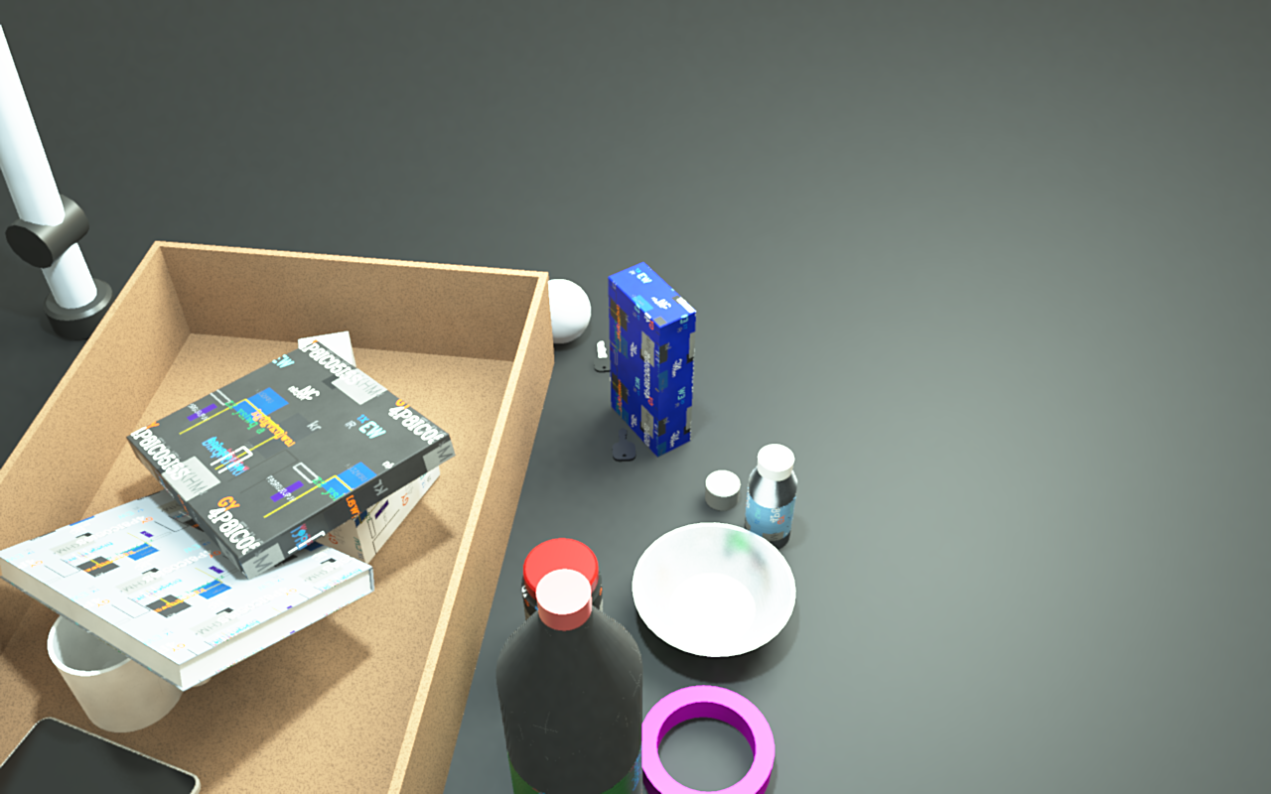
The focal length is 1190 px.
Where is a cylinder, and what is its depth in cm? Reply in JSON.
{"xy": [722, 490], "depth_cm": 108.7}
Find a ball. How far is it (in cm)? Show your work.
Pixel: (568, 311)
Edges: (568, 281), (572, 339)
Size in pixels = sqrt((572 - 568)^2 + (339 - 281)^2) = 58 px
True size ≈ 6.0 cm
Depth = focal length * true size / size in pixels = 1190 * 6.0 / 58 = 123.1 cm
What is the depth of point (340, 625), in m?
1.006
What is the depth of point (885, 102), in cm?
160.0
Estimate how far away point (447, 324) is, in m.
1.211
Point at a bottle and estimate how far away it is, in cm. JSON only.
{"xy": [772, 496], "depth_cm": 101.4}
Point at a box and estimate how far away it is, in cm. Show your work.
Pixel: (288, 455)
Edges: (184, 510), (385, 389)
Size in pixels = sqrt((385 - 184)^2 + (510 - 389)^2) = 235 px
True size ≈ 19.4 cm
Depth = focal length * true size / size in pixels = 1190 * 19.4 / 235 = 98.2 cm
